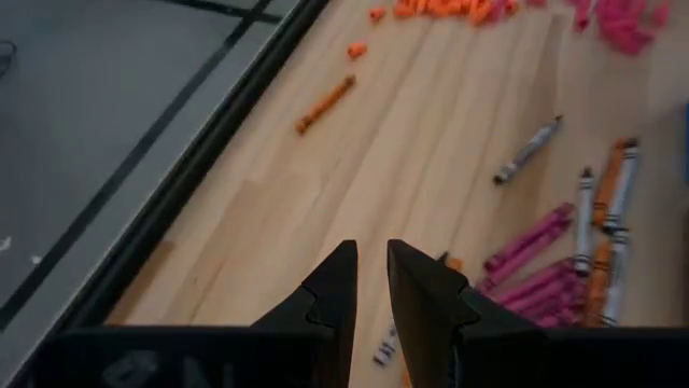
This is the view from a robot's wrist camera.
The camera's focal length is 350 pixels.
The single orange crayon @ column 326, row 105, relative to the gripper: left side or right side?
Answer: left
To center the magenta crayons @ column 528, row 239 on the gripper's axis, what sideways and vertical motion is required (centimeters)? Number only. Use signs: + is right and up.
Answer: 12.1, -6.0
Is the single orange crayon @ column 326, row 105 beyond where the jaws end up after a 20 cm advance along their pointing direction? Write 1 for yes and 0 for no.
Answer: 1
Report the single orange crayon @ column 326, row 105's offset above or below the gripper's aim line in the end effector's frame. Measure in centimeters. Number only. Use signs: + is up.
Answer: 2.4
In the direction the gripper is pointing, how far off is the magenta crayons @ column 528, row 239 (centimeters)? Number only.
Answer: 13.0
